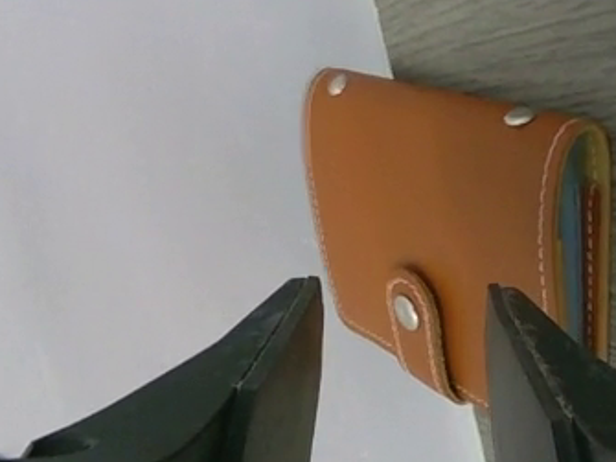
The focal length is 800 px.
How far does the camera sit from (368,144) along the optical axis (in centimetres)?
21.3

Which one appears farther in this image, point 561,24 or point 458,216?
point 458,216

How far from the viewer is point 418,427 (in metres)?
0.313

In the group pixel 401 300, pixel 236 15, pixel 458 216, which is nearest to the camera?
pixel 458 216

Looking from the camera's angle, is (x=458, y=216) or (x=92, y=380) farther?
(x=92, y=380)

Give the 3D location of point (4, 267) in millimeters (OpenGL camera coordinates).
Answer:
(-86, -10, -242)

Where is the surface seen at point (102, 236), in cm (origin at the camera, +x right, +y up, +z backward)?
(-6.2, -0.1, -25.5)

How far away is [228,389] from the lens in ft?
0.299

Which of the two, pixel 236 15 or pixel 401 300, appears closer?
pixel 401 300

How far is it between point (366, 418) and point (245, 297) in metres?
0.069

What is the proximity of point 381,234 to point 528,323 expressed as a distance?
0.110 m

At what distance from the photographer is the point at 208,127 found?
268mm

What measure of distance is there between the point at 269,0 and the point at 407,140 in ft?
0.327

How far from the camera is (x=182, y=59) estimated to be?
261 millimetres

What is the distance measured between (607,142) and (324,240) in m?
0.112

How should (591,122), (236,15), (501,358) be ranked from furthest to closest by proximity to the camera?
(236,15) > (591,122) > (501,358)

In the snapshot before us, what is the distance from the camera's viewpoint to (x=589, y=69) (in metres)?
0.155

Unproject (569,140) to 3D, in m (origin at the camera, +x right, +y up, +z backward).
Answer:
(0.051, 0.018, -0.150)

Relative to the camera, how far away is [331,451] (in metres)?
0.296

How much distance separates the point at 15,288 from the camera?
244 mm

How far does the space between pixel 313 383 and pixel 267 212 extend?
0.506ft

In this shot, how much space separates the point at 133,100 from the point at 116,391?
9.1 cm

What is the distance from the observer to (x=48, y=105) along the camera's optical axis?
24.4 cm
